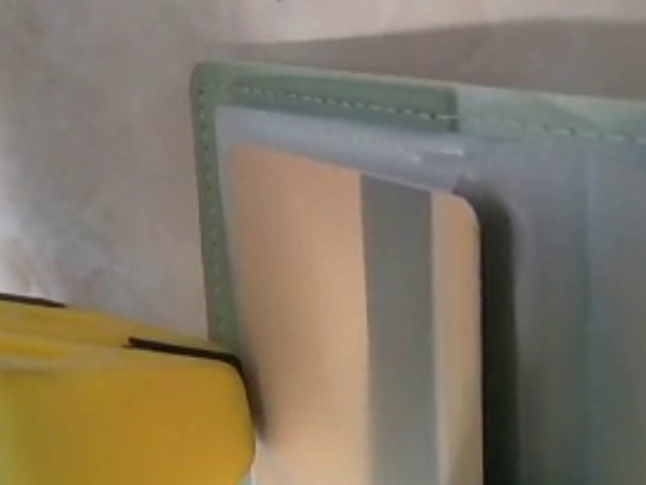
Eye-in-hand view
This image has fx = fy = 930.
Need depth of pixel (412, 24) from the camera.
[A] 228 millimeters
[B] 488 millimeters
[C] 50 millimeters
[D] 106 millimeters

[D]

At what distance from the camera does pixel (502, 398) appear?
[A] 51 millimeters
[B] 94 millimeters

[B]

Compute the norm of the vector from pixel (244, 192) to pixel (500, 469).
[A] 57 millimeters
[B] 80 millimeters

[A]

Is the distance from the camera to pixel (244, 192) greater than the distance to pixel (91, 410)?
[A] No
[B] Yes

[B]

How far away does pixel (13, 17) sit from the point where this was shot?
[A] 321 millimeters
[B] 191 millimeters

[B]

If I'm looking through this camera, how far away is pixel (500, 469)?
[A] 96 millimeters
[B] 148 millimeters
[C] 41 millimeters
[D] 63 millimeters

[A]

camera to pixel (363, 105) distance pls
[A] 58 millimeters
[B] 219 millimeters
[C] 113 millimeters
[D] 423 millimeters

[C]

